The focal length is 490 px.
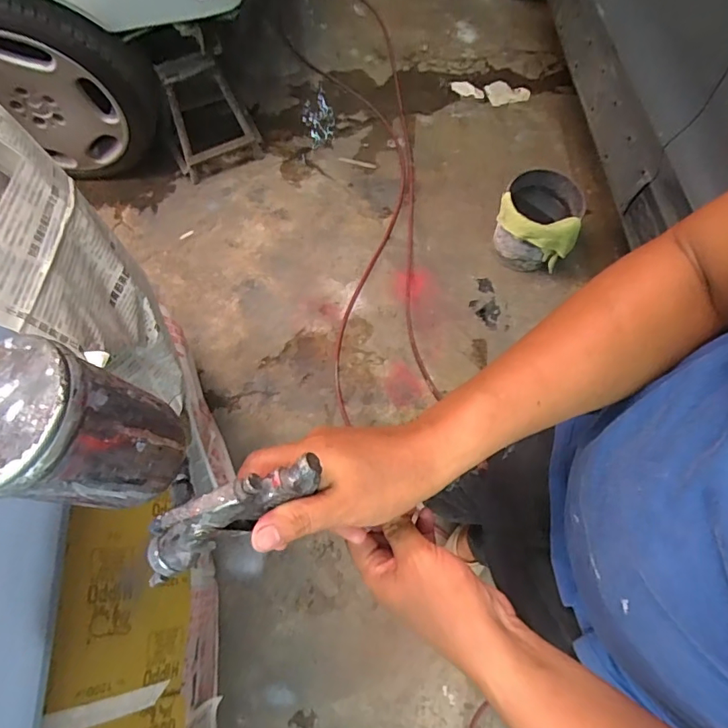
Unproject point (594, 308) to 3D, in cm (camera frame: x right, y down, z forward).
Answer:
(16.4, -3.9, 35.0)

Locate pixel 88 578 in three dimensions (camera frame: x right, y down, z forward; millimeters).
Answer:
(-268, 209, 481)

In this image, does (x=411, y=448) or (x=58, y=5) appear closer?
(x=411, y=448)

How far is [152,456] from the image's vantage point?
0.287 metres

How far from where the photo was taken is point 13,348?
0.249 metres

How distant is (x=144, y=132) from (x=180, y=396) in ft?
4.607

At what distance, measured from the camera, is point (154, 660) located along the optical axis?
0.518 metres

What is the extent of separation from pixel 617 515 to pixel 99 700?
48.1 cm

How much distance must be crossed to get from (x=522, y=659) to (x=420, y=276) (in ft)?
4.742

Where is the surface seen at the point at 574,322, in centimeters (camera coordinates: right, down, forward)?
(15.0, -2.9, 35.1)

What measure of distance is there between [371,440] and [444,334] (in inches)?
50.18

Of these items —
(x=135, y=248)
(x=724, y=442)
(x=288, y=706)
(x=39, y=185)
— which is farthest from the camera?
(x=135, y=248)

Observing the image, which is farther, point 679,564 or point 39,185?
point 39,185

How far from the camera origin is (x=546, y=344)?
0.352m

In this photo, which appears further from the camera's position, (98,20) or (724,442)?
(98,20)

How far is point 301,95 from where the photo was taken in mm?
2053

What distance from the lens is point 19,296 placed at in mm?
431

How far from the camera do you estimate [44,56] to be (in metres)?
1.386

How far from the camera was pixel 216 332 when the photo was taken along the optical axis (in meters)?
1.585

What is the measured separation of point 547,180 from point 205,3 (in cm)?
114.2

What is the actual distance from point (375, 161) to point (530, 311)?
0.838 metres

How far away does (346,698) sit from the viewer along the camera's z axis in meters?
1.215

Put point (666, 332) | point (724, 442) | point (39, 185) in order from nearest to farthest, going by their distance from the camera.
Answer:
point (724, 442), point (666, 332), point (39, 185)
